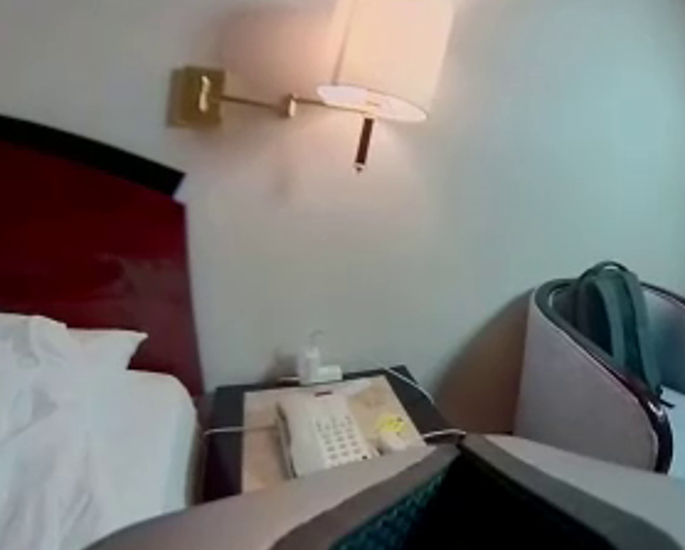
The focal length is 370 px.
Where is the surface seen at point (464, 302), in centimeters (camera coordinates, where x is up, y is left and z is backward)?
(-8.5, -35.9, -107.7)

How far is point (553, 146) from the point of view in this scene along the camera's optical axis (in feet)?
3.299

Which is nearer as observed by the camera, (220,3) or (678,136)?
(220,3)

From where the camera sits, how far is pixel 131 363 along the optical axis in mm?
907

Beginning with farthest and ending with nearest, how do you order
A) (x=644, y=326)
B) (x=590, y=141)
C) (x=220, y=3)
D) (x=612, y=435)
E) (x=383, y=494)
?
(x=590, y=141), (x=644, y=326), (x=220, y=3), (x=612, y=435), (x=383, y=494)

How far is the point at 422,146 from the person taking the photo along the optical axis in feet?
3.061

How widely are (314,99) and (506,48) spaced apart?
583mm

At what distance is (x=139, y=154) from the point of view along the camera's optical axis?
81.9cm

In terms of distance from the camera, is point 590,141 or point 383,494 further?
point 590,141

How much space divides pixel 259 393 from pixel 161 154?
0.600 meters

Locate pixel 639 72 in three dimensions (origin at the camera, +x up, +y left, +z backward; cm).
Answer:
(78.7, -108.4, -100.1)

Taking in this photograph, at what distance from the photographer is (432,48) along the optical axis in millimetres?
681

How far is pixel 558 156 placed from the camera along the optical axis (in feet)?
3.340

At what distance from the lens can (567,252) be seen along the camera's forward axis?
1.115 metres

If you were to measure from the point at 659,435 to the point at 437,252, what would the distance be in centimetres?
71.0

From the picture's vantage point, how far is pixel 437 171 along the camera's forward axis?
956mm

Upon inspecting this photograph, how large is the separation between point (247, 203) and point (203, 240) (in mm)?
134

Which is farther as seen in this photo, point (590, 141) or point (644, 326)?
point (590, 141)

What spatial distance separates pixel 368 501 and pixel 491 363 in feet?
3.965

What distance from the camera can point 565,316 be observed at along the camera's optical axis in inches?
38.53

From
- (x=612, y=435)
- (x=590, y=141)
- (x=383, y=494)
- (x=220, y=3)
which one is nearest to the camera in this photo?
(x=383, y=494)

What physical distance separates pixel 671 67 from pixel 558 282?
1.115 m

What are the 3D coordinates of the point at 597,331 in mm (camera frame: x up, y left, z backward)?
(-176, -709, -891)
